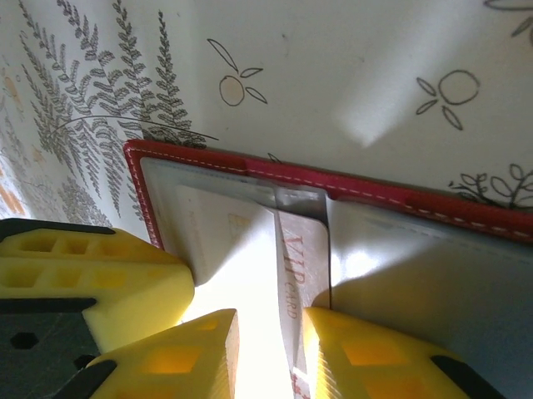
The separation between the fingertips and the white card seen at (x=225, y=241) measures 0.028 m.
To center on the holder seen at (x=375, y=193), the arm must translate right.
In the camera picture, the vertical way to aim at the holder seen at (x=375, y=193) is up.
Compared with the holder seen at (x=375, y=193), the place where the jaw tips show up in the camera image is lower.
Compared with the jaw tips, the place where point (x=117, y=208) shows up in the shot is higher.
